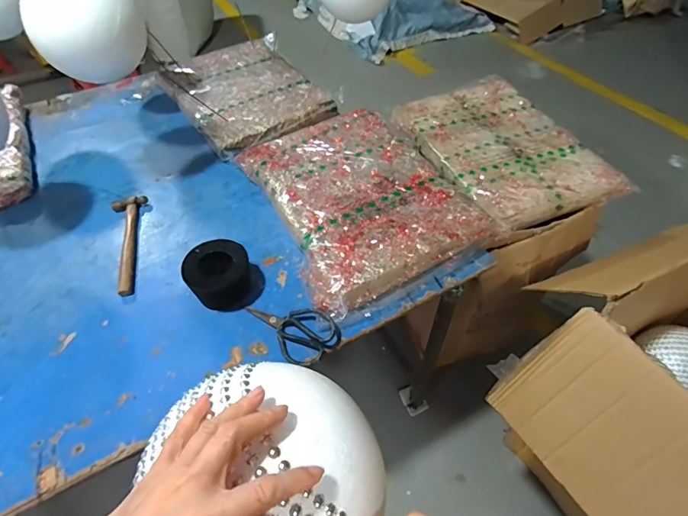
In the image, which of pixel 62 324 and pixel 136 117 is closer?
pixel 62 324

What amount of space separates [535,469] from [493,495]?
142mm

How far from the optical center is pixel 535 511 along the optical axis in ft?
3.87

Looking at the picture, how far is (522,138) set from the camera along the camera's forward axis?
1102 millimetres

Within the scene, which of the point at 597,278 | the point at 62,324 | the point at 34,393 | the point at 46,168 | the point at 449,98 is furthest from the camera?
the point at 449,98

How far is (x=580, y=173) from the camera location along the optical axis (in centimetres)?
100.0

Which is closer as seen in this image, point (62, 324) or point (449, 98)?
point (62, 324)

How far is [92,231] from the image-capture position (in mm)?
951

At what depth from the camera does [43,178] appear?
1.09 meters

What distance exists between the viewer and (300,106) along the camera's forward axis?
46.15 inches

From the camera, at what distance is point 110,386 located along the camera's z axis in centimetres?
71.3

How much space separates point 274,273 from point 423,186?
365 mm

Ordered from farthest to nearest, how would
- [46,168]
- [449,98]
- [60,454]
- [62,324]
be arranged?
1. [449,98]
2. [46,168]
3. [62,324]
4. [60,454]

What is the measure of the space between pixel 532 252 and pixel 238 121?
81.6 centimetres

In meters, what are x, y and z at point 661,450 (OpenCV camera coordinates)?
(0.488, 0.296, 0.649)

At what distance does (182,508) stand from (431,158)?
0.98 m

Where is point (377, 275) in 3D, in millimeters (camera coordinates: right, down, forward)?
(60, 32, 760)

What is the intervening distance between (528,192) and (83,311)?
0.95 meters

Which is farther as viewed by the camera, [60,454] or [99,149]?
[99,149]

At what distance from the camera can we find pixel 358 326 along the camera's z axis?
29.55 inches

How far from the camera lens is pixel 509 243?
973 mm

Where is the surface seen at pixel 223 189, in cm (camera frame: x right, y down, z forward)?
(-29.4, -16.6, 102.9)

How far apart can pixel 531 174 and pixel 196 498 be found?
982 mm
